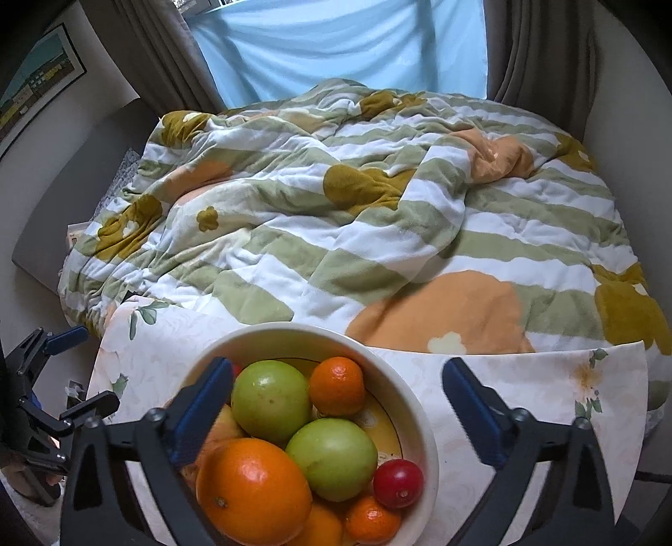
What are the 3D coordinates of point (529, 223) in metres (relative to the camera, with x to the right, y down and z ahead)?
(0.396, -0.130, 0.408)

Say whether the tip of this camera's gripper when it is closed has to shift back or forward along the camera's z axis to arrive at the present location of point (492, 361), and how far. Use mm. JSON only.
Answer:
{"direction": "forward", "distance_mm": 45}

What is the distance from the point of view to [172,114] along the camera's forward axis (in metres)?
0.685

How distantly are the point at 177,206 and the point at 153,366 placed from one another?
56.9cm

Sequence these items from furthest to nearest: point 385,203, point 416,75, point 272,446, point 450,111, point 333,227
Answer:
1. point 416,75
2. point 450,111
3. point 333,227
4. point 385,203
5. point 272,446

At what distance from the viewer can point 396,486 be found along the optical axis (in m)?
0.102

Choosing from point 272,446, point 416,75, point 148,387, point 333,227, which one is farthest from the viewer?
point 416,75

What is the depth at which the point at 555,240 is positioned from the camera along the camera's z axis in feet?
1.194

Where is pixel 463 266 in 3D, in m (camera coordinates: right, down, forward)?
(0.207, -0.033, 0.384)

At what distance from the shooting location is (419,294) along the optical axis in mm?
364

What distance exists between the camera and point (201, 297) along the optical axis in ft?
1.581

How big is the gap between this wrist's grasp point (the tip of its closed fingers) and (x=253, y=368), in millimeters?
56

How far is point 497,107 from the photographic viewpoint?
610 millimetres

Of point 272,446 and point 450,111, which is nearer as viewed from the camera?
point 272,446

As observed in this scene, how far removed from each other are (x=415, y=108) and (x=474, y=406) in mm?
812

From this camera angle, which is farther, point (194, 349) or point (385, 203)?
point (385, 203)

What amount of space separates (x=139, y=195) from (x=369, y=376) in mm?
1007

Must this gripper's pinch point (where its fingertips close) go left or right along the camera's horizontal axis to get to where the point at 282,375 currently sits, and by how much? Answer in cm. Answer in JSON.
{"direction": "left", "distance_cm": 3.2}

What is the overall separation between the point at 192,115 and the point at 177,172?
0.939ft

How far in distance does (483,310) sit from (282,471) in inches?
12.54

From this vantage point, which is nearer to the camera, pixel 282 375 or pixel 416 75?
pixel 282 375

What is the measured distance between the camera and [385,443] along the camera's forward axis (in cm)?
14.6

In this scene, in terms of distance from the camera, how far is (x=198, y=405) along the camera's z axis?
76 mm

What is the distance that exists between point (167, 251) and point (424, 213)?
0.615m

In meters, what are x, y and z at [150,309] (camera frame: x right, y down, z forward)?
(-0.243, 0.030, 0.272)

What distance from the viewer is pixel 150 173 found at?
0.720 meters

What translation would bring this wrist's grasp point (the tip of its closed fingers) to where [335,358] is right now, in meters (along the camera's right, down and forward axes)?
(-0.002, 0.006, 0.021)
